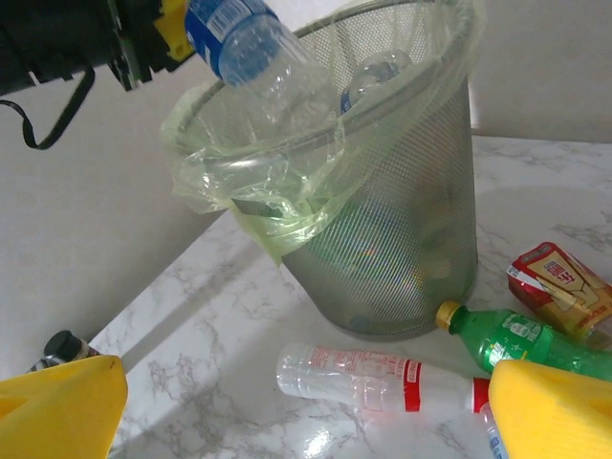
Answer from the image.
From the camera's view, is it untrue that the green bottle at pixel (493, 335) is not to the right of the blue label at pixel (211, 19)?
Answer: Yes.
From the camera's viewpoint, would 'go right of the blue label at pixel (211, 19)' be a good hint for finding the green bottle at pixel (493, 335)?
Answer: Yes.
